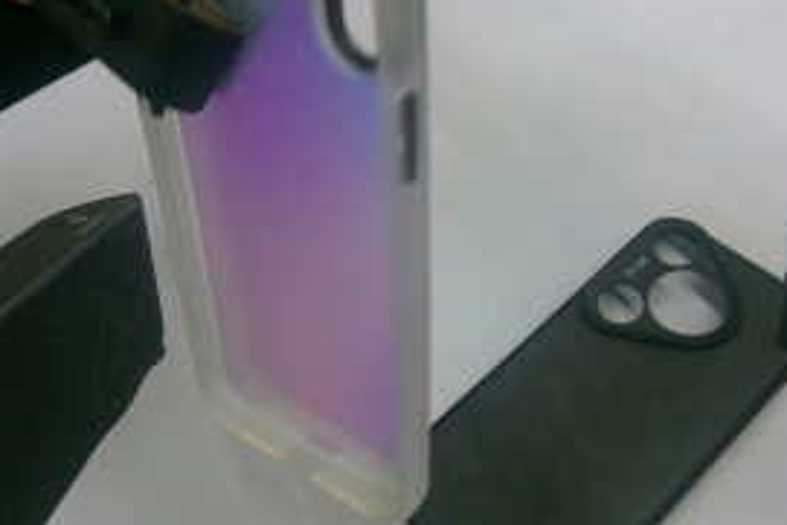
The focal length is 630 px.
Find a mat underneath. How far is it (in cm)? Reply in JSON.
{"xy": [593, 413], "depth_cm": 22.6}
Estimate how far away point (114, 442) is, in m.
0.270
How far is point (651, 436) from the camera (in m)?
0.217
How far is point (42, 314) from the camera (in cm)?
6.4
